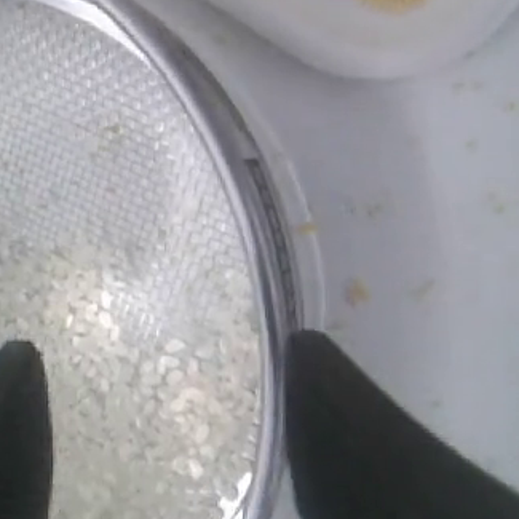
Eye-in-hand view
Input: Work out how much the end effector should move sideways and vertically to point at the tray seen at (x=340, y=31). I need it in millimeters. A rough figure will do. Don't use digits.
Output: right forty-six millimetres, up forty-nine millimetres
Input: Would the tray seen at (x=340, y=31) remain out ahead of the end effector after it moves 50 millimetres forward? Yes or no?
Output: yes
